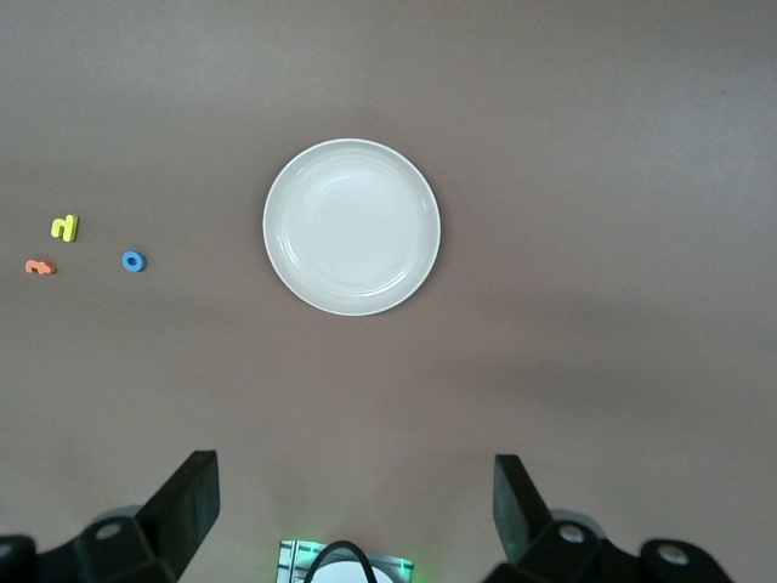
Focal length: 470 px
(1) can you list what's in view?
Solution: there's a white plate, three small colourful letter-like pieces, black gripper fingers, and a partly visible device at the bottom edge.
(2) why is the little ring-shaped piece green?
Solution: it's actually blue, not green.
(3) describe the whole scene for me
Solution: it's a view from above of a plain greyish-brown surface with an empty round plate on it. a few small yellow, orange and blue pieces sit off to the left. dark gripper fingers poke in from the bottom corners, with part of some device between them.
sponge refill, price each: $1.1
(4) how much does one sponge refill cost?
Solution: $1.1 each
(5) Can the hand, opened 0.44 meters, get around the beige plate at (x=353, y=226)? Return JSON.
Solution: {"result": true}
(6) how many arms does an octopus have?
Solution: an octopus has eight arms.
